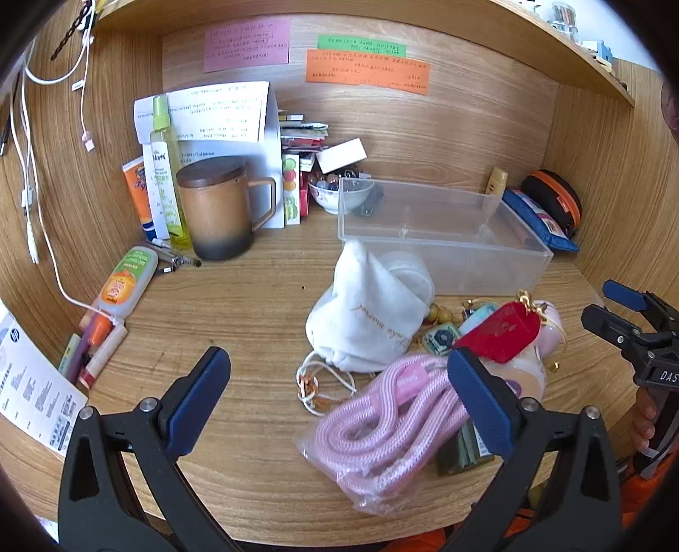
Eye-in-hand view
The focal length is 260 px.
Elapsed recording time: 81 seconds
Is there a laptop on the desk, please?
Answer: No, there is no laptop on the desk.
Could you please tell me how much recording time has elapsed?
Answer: 81 seconds
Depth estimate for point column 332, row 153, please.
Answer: approximately 14.2 in
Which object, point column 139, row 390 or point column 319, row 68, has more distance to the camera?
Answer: point column 319, row 68
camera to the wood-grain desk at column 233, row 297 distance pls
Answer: approximately 10.5 in
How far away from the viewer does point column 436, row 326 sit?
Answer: approximately 9.3 in
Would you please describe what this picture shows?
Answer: A wooden desk holds a mug, a clear plastic container, a drawstring pouch, a coiled hose-like item in plastic and various small items, with gripper jaws in the foreground.
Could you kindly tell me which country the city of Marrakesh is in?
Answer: Marrakesh is in Morocco.
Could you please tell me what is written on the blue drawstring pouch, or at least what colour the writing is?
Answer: The pouch is white, with brownish writing.
